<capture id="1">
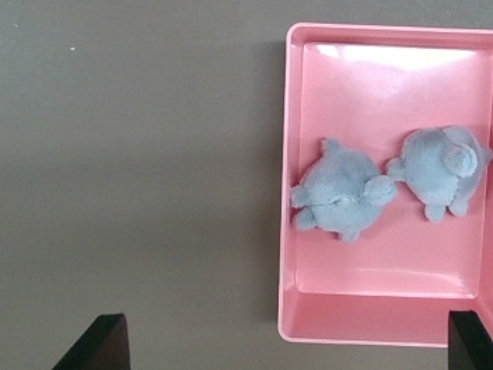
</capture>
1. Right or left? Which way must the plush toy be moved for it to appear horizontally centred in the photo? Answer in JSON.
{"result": "left"}
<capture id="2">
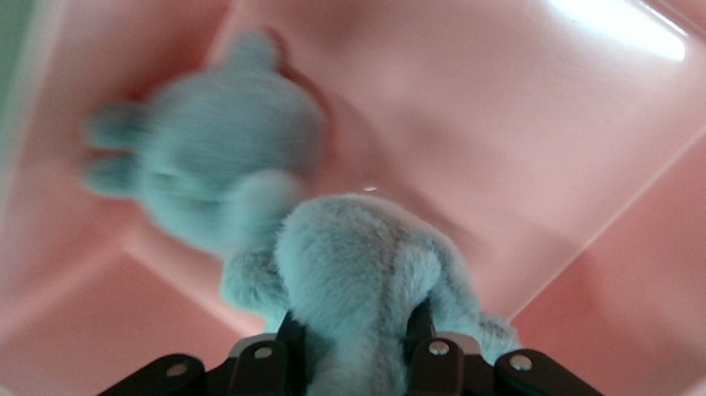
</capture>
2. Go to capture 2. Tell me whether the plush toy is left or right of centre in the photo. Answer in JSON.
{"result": "left"}
